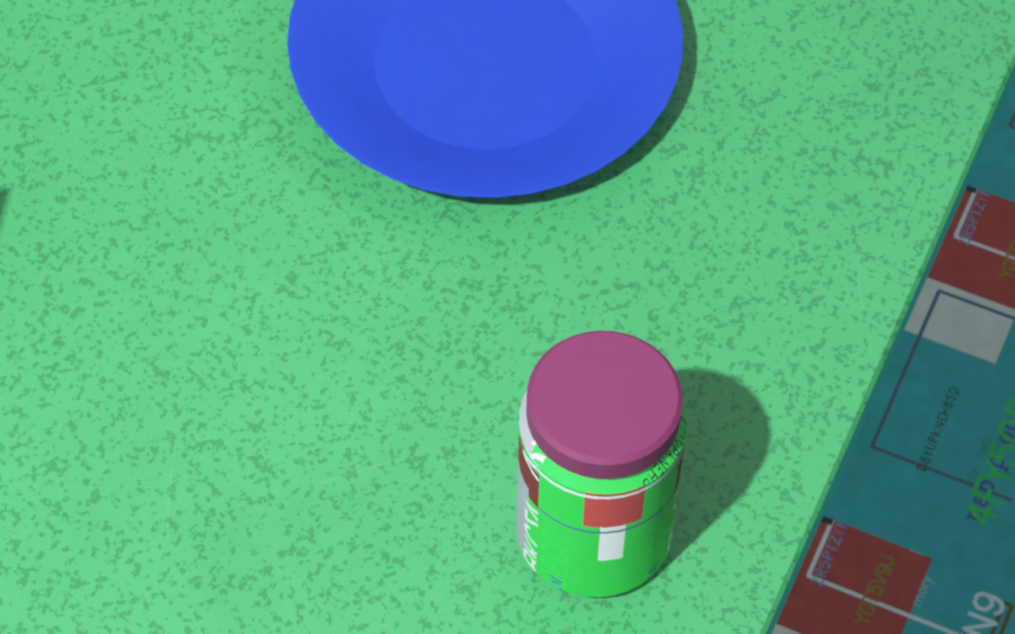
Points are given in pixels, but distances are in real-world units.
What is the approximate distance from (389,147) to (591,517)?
0.24 meters

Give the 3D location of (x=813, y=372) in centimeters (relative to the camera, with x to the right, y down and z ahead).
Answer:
(13.3, 2.4, 115.3)

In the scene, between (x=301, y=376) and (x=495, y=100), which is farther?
(x=495, y=100)

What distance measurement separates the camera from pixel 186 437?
113.3cm

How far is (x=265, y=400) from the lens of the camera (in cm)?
114.3

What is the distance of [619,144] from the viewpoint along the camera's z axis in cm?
119.2

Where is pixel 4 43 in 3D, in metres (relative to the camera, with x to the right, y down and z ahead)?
(-0.235, -0.128, 1.246)

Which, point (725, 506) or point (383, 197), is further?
point (383, 197)

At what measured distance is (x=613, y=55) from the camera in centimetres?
123.6

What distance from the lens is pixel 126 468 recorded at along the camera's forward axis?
1125mm

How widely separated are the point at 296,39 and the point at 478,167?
0.11m

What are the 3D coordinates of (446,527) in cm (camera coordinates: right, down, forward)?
(-2.5, 8.8, 111.1)

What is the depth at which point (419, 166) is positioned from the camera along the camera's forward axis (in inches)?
46.87

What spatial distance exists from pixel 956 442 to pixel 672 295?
3.018 feet

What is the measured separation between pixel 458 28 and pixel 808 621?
83.7 cm

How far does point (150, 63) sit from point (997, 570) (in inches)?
38.08

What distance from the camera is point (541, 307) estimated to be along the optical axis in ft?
3.84

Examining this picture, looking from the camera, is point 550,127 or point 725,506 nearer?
point 725,506

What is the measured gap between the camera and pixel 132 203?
119.8 cm

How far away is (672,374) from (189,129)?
30.9 centimetres

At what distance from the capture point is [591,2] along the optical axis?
1.25 metres
